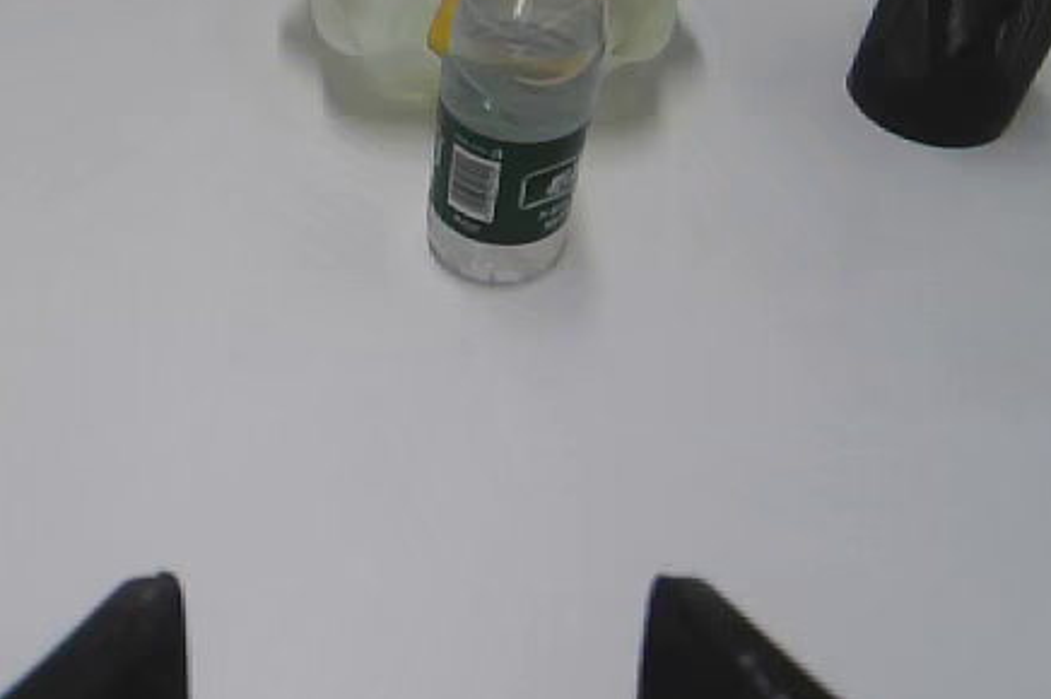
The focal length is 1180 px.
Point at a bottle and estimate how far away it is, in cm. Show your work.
Position in the image: (519, 18)
Opposite edges: (444, 56), (601, 58)
Apparent span = sqrt((601 - 444)**2 + (58 - 56)**2) = 157 px
Actual span ~ 5.6 cm
Distance = focal length * actual span / apparent span = 1180 * 5.6 / 157 = 42.1 cm
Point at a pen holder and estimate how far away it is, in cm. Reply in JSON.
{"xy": [975, 1], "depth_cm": 51.0}
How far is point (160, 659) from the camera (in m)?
0.106
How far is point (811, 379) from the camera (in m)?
0.460
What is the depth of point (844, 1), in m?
0.637
